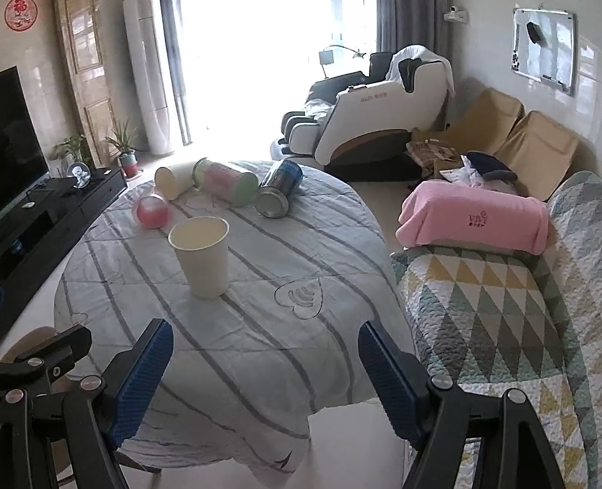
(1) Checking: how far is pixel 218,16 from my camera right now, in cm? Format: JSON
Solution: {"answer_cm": 222.8}
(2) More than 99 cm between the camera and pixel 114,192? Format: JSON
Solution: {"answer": true}
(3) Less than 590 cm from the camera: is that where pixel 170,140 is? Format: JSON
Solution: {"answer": true}
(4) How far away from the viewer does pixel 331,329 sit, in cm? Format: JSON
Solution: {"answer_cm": 32.6}
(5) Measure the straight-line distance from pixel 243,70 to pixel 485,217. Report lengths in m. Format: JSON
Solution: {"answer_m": 2.758}
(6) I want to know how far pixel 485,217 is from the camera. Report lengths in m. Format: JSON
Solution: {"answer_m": 0.857}
